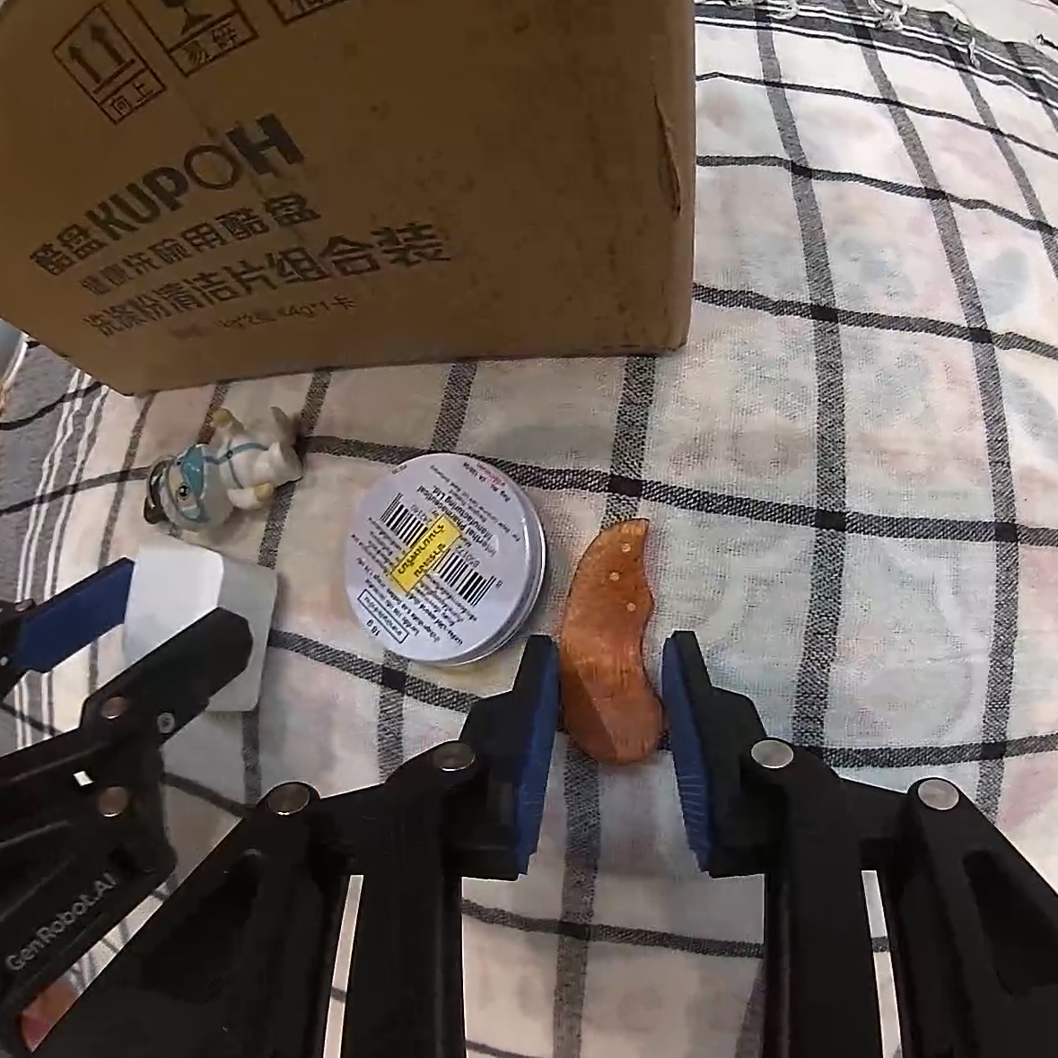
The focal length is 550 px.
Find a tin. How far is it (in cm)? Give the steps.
Pixel: (442, 560)
Endpoints: (416, 660), (474, 458)
Apparent size = √((474 − 416)² + (660 − 458)²) = 210 px
Physical size ≈ 4.8 cm
Depth = focal length × physical size / apparent size = 550 × 4.8 / 210 = 12.6 cm
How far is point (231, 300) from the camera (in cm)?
11.0
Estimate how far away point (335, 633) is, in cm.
13.8
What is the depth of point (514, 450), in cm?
14.3
